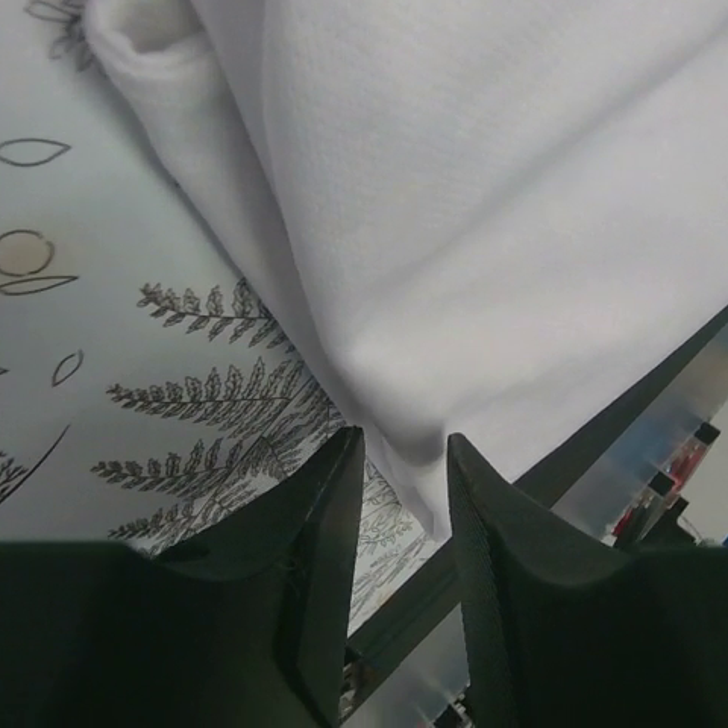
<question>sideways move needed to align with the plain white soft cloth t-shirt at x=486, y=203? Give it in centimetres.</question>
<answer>1.7 cm right.</answer>
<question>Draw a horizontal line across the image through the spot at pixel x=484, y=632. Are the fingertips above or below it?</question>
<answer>Above.</answer>
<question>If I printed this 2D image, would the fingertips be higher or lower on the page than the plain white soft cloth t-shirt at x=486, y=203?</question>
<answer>Lower.</answer>
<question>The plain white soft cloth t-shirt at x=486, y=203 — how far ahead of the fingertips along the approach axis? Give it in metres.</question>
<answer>0.014 m.</answer>
